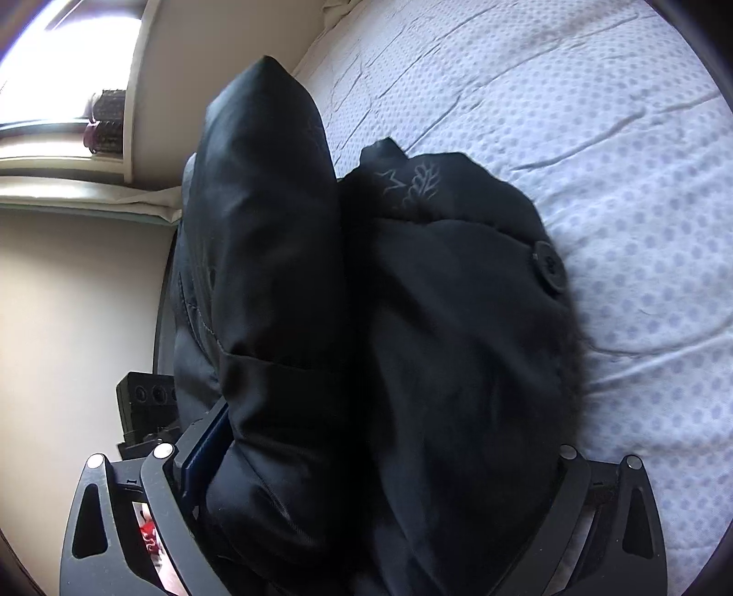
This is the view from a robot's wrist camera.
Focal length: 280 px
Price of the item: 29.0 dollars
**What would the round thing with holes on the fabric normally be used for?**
It is a button, normally used to fasten clothing or fabric closed.

**depth of the black button at (548, 266)
Reply in plain English.**
The black button at (548, 266) sits about 2.5in away.

**How far into the scene is the coat at (376, 349), counting from the camera? Reply in plain English.**
Somewhere near 2.8in.

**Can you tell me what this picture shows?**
A bundled piece of dark, shiny fabric with a button sits between the jaws of a gripper, next to a pale dotted sheet, with a bright window at the upper left.

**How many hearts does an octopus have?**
Three hearts

**Please report the distance between the lens and the point at (582, 364). Reply in plain English.**
Approximately 2.5in.

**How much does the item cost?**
The item costs 29.0 dollars.

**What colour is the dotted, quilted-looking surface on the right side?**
It is white with a pale bluish-purple tint and slightly darker dots.

